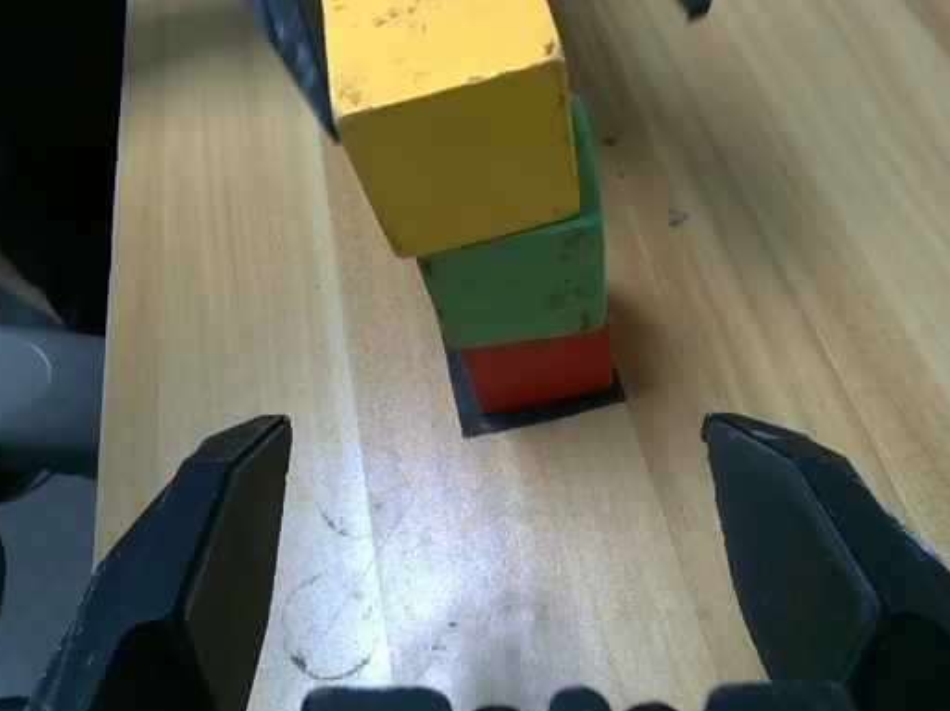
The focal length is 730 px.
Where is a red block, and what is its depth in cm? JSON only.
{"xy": [519, 374], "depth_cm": 20.2}
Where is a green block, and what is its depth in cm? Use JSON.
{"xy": [532, 284], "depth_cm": 16.1}
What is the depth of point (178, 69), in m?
0.338
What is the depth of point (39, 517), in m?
1.084
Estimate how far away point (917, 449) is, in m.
0.189
